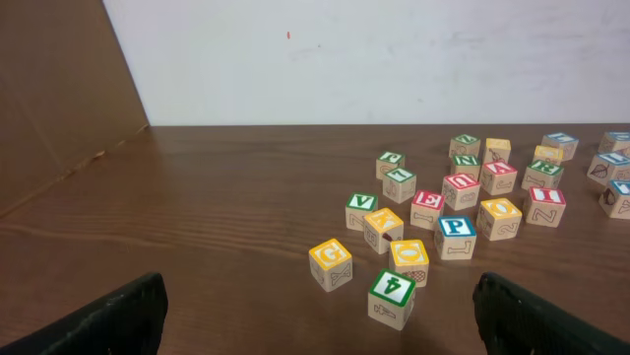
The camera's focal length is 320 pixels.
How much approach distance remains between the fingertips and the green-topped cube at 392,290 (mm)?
118mm
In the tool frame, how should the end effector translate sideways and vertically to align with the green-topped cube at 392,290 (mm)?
Right by 60mm and down by 120mm
